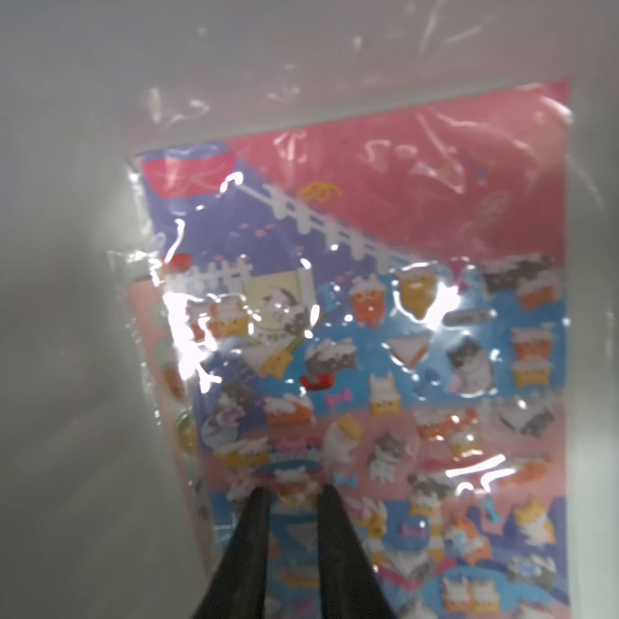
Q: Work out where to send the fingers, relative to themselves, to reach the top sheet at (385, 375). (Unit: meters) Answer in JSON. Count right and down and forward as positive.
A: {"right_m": 0.025, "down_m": -0.032, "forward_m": 0.012}
